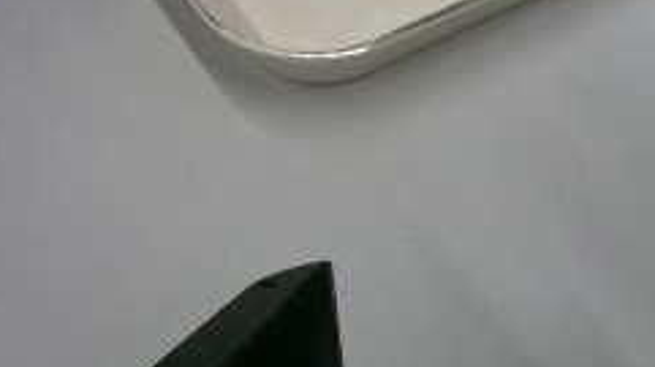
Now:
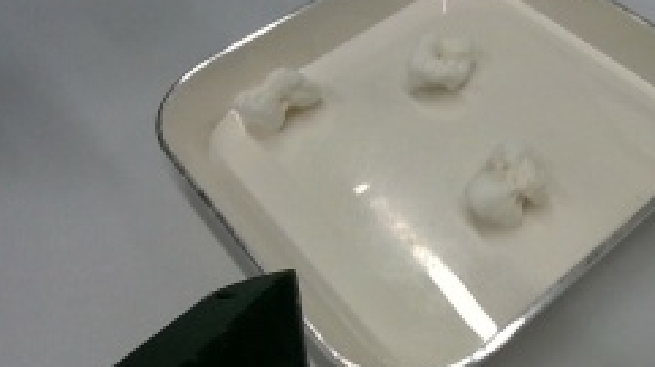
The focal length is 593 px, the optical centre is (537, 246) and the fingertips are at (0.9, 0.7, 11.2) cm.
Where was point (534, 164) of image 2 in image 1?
out of view
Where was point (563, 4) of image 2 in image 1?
out of view
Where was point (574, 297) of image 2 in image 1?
[462, 44]
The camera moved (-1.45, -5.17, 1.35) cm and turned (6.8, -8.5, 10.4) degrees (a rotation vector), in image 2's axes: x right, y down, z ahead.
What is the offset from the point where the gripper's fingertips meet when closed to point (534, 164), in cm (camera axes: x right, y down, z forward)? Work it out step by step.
Same point in image 1: out of view, so can't triangulate
Estimated depth ~ 18.4 cm
Right of the camera = (x - centre x) * depth / focal length = (534 - 537) * 18.4 / 593 = -0.1 cm
Down from the camera = (y - centre y) * depth / focal length = (164 - 246) * 18.4 / 593 = -2.5 cm
Offset = (right, down, depth) - fingertips = (-0.1, -2.5, 18.4) - (0.9, 0.7, 11.2) = (-1.0, -3.2, 7.2) cm
Would the fingertips close on that exact spot? no
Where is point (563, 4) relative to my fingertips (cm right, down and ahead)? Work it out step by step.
Same point in image 1: out of view, so can't triangulate
Estimated depth ~ 22.6 cm
Right of the camera = (x - centre x) * depth / focal length = (563 - 537) * 22.6 / 593 = 1.0 cm
Down from the camera = (y - centre y) * depth / focal length = (4 - 246) * 22.6 / 593 = -9.2 cm
Offset = (right, down, depth) - fingertips = (1.0, -9.2, 22.6) - (0.9, 0.7, 11.2) = (0.1, -9.9, 11.4) cm
Would the fingertips close on that exact spot? no
